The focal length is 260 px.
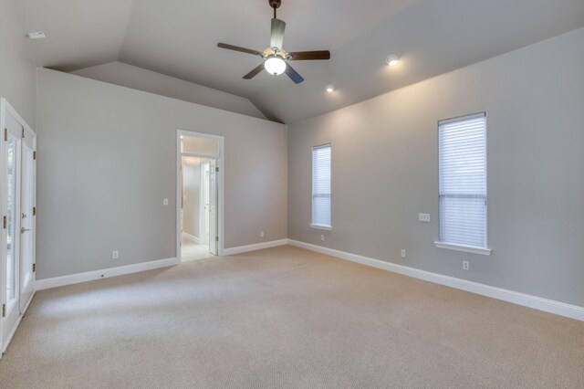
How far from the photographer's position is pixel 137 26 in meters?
3.63

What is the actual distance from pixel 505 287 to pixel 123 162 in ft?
19.3

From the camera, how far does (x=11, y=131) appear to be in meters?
2.51

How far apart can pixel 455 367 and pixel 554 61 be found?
11.5ft

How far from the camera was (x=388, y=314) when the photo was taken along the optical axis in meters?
2.97

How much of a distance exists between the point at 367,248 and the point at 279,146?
330 centimetres

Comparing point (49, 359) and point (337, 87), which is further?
point (337, 87)

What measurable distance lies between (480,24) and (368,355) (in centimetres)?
384

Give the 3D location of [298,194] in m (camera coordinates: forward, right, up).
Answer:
(6.45, 0.17, 0.01)

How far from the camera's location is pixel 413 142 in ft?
13.9

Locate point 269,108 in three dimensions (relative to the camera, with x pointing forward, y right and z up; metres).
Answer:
(6.40, -0.55, 2.13)

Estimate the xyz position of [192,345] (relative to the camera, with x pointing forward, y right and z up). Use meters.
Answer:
(2.36, -0.90, -1.38)

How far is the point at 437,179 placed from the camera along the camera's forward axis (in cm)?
399

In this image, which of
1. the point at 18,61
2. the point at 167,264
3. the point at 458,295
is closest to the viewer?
the point at 18,61

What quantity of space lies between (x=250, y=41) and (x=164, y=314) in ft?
12.7

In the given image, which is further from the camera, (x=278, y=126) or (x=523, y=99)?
(x=278, y=126)

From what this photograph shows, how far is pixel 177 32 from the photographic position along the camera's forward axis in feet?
12.3

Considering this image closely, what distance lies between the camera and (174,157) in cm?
489

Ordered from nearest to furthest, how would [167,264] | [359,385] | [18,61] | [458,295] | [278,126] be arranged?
[359,385], [18,61], [458,295], [167,264], [278,126]

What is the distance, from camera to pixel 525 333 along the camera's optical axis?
257 cm

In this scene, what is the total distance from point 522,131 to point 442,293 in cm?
231

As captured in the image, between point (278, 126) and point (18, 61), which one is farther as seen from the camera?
point (278, 126)

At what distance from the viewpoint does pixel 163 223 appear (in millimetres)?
4785
